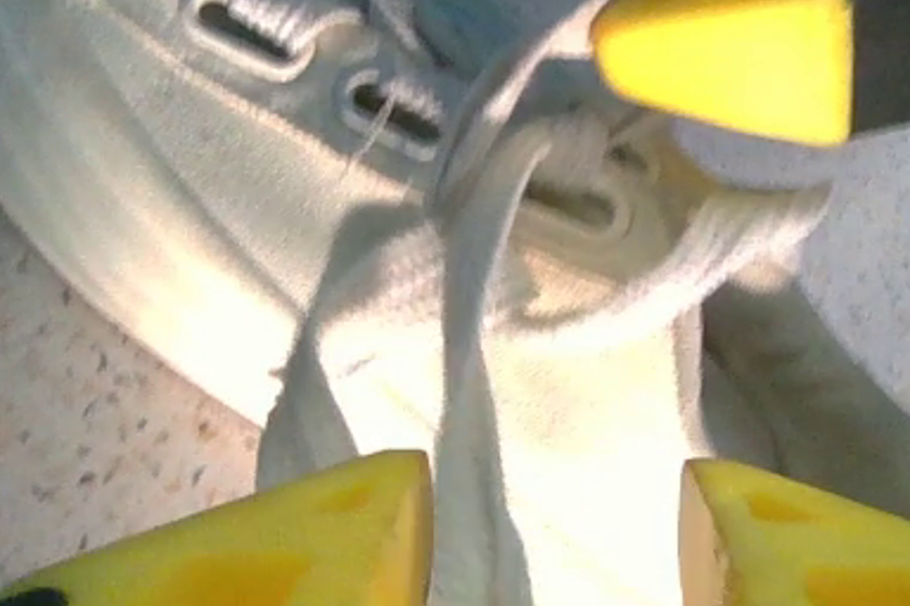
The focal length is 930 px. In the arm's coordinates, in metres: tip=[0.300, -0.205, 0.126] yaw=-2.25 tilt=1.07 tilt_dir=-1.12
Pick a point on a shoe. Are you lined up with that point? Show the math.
Shoe: pixel (207, 65)
Going straight down, the gripper lands at: (190, 550)
Error right in the image ~ -0.025 m
Error up in the image ~ 0.076 m
Image right, in the arm's axes = (cos(yaw), sin(yaw)) = (cos(-2.25), sin(-2.25)) = (-0.628, -0.778)
Image up, in the arm's axes = (-sin(yaw), cos(yaw)) = (0.778, -0.628)
Move = error right * image right + error up * image up = -0.025 * (-0.628, -0.778) + 0.076 * (0.778, -0.628) = (0.075, -0.028) m
New position = tip + move = (0.300, -0.205) + (0.075, -0.028) = (0.375, -0.233) m
Distance to move = sqrt(0.075**2 + (-0.028)**2) = 0.080 m
Lined up (within 0.02 m)? 0.080 >= 0.02, so no
